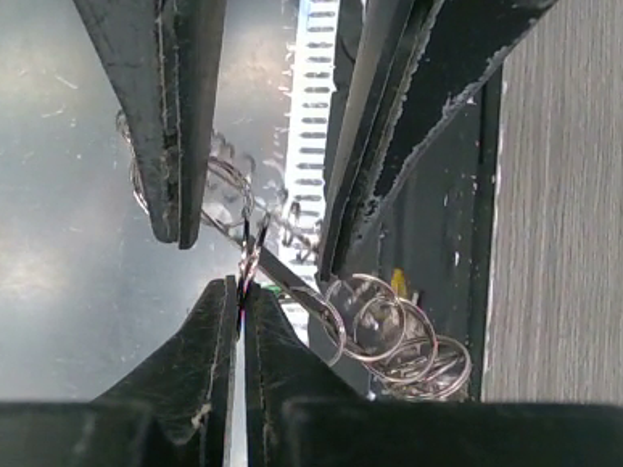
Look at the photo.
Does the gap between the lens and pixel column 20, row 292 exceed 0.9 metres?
no
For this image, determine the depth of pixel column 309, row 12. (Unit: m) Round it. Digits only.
0.44
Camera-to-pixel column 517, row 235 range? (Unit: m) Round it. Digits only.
0.41
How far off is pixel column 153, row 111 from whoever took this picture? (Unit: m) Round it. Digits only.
0.10
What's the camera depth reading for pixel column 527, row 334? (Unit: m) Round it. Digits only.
0.41
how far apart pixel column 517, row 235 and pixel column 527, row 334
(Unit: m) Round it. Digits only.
0.06
